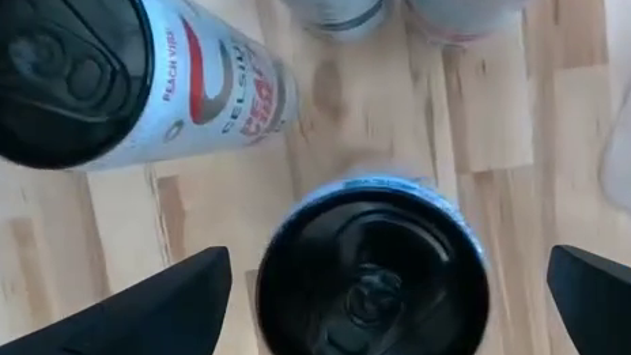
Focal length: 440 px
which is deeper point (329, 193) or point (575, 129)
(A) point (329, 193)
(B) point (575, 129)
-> B
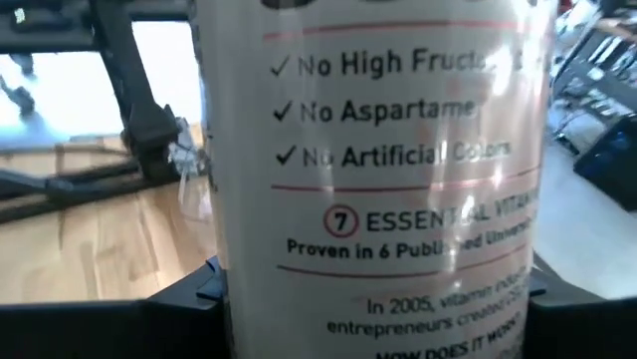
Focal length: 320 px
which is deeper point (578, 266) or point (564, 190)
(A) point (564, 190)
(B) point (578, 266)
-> A
